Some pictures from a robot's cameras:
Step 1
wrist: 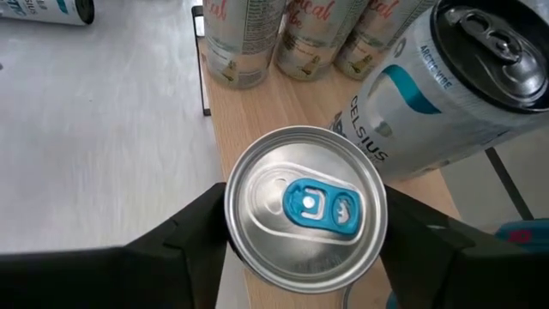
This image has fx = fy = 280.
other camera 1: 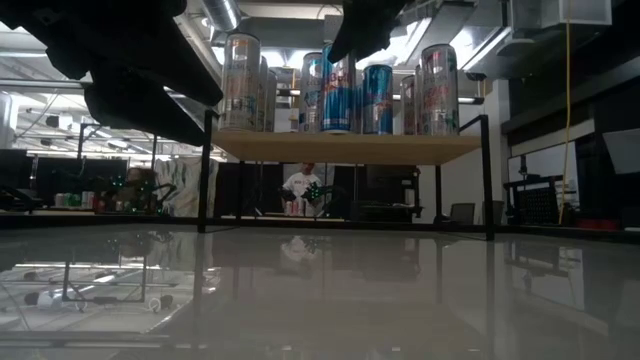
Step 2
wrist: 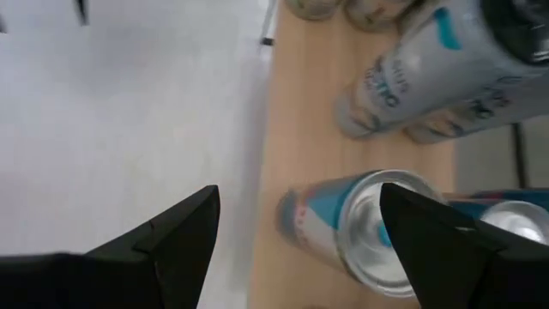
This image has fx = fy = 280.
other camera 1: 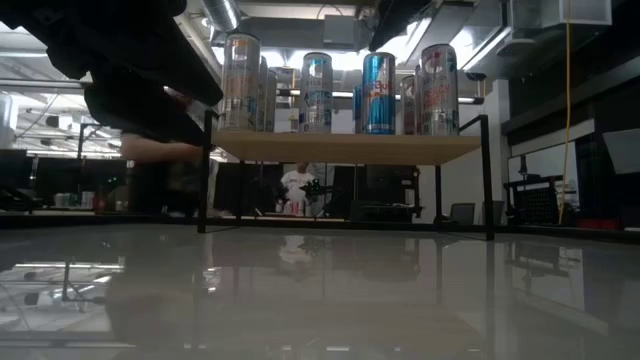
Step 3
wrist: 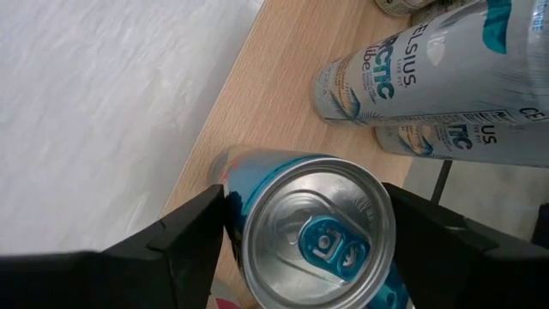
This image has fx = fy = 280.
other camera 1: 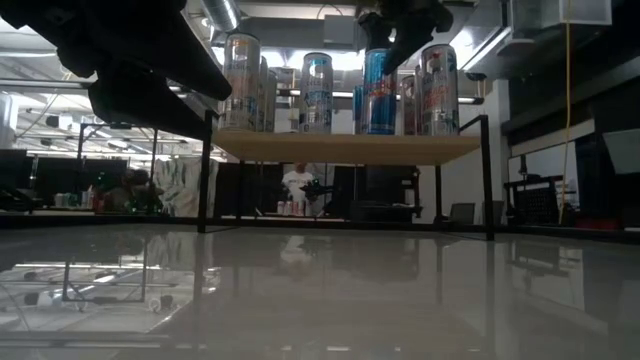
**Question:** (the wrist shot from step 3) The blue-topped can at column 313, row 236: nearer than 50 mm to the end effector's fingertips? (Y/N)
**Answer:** Y

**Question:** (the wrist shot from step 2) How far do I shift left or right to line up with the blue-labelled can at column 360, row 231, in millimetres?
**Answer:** right by 28

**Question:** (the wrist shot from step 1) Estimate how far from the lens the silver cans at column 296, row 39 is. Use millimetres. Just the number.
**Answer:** 223

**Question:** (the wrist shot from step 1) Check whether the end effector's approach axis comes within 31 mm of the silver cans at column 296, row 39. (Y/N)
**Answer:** N

